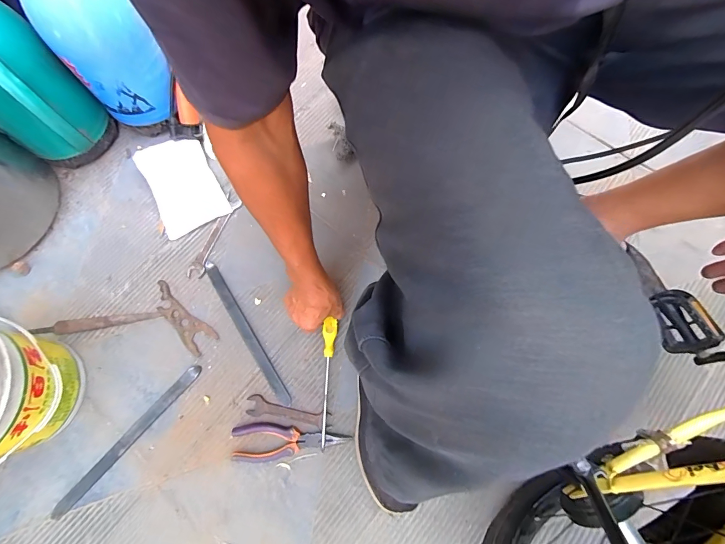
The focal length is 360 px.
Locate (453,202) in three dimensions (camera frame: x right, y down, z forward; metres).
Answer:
(0.040, -0.030, 0.155)

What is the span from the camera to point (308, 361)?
2.007 ft

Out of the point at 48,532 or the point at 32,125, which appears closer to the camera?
the point at 48,532

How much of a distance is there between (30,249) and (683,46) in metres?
0.967

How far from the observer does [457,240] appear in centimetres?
14.8

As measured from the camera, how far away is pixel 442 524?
0.536 meters

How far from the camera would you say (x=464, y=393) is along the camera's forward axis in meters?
0.133

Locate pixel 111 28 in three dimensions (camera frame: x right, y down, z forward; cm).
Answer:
(-37.2, -36.2, 52.9)

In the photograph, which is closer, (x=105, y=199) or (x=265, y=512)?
(x=265, y=512)

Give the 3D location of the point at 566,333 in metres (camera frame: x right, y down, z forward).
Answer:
(0.072, 0.022, 0.125)

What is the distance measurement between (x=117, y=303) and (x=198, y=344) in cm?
17.1

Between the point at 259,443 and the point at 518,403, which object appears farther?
the point at 259,443

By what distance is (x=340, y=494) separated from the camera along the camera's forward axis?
54.8 centimetres

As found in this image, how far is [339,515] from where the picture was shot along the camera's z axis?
53.9 cm

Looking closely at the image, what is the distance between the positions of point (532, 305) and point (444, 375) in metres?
0.041

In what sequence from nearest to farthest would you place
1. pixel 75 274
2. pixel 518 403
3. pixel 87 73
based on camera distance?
pixel 518 403 < pixel 87 73 < pixel 75 274

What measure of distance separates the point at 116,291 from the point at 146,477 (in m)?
0.317

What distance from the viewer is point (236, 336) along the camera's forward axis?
625 millimetres

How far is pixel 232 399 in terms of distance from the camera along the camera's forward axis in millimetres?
591

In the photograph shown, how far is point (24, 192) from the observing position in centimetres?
66.1

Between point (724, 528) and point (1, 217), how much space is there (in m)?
1.150

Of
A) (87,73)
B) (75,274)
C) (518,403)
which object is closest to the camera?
(518,403)

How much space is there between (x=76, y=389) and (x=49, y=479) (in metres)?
0.135
